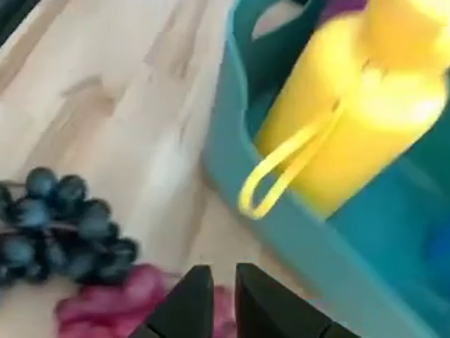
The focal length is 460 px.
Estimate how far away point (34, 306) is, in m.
0.260
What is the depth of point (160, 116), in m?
0.343
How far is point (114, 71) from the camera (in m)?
0.352
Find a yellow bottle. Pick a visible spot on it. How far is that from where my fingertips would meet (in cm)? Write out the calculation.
Where the fingertips would meet: pixel (233, 289), depth ≈ 10.9 cm
Yellow bottle: pixel (363, 98), depth ≈ 19.7 cm
Forward = object depth − fingertip depth = 19.7 − 10.9 = 8.8 cm
Right of the fingertips ≈ 6.5 cm
Down from the fingertips ≈ -6.8 cm
Straight-line distance = √(forward² + right² + down²) = √(8.8² + 6.5² + (-6.8)²) = 12.9 cm
